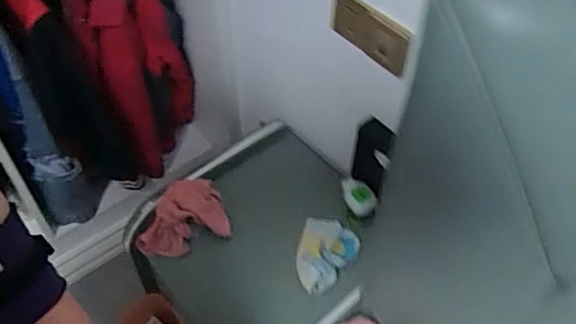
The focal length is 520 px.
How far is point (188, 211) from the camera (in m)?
0.978
